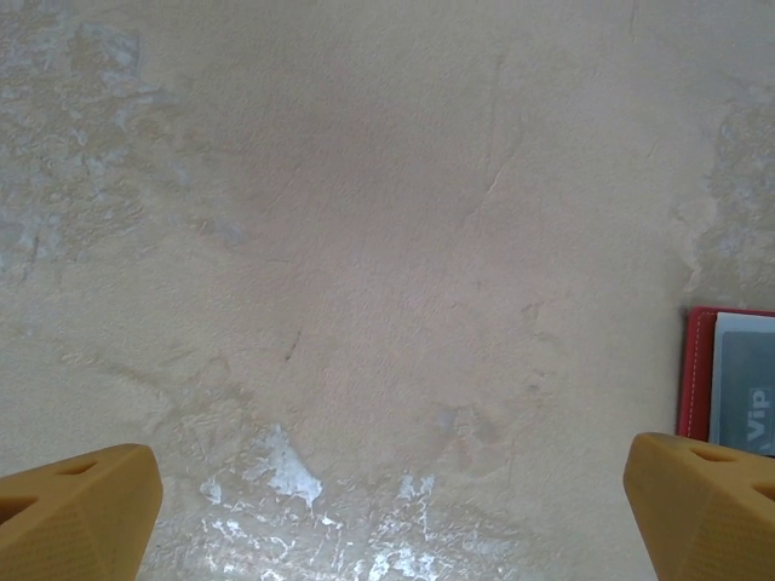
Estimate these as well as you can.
From the fingertips, the distance to the red wallet comes to 20.1 cm.
